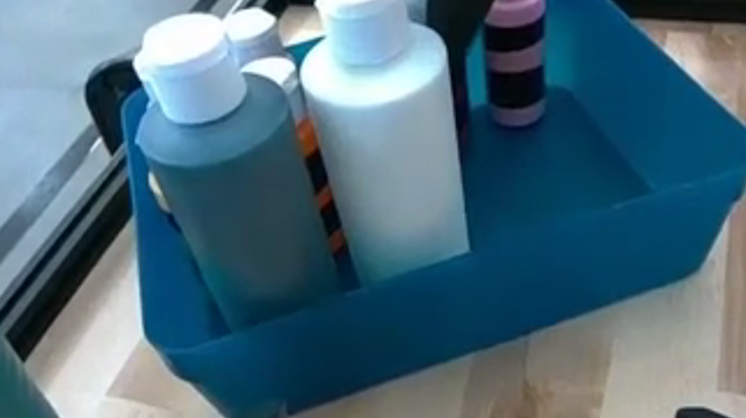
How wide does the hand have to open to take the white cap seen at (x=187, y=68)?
2.7 cm

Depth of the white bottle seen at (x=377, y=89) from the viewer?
23.6 cm

